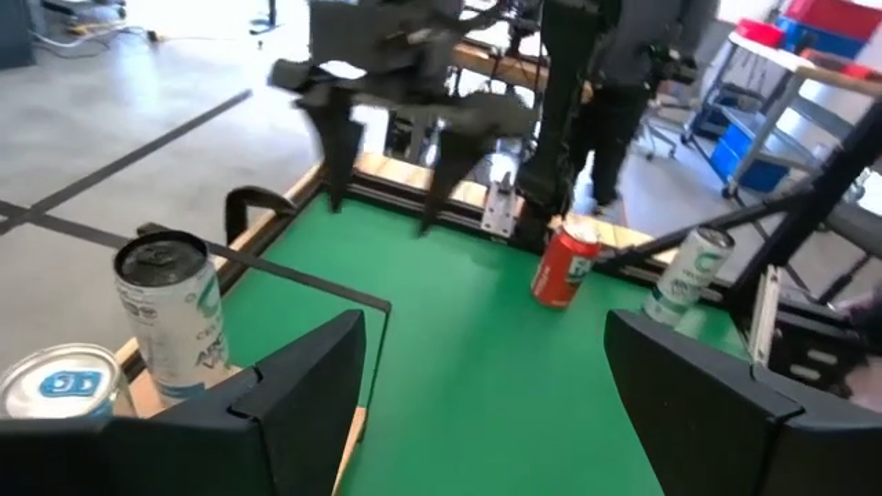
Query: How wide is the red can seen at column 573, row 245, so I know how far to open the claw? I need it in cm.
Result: Roughly 6.1 cm.
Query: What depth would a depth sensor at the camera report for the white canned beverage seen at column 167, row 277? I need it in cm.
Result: Roughly 28.2 cm.
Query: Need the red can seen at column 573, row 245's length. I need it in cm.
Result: Roughly 12.7 cm.
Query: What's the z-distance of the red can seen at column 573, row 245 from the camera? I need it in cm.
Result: Roughly 58.6 cm.
